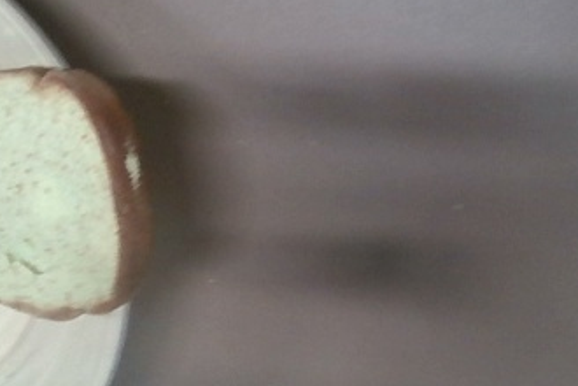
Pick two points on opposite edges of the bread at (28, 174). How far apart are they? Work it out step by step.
Real span ≈ 11.6 cm
Edges: (10, 71), (53, 318)
Span in the image = √((53 - 10)² + (318 - 71)²) = 251 px
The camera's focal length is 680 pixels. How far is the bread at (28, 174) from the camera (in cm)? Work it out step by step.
Distance from the camera = focal length × real span / span in the image = 680 × 11.6 / 251 = 31.4 cm
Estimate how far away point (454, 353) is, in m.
0.36
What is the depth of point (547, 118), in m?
0.33
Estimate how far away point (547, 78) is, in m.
0.32
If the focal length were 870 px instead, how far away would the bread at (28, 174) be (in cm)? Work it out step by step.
Distance from the camera = focal length × real span / span in the image = 870 × 11.6 / 251 = 40.2 cm
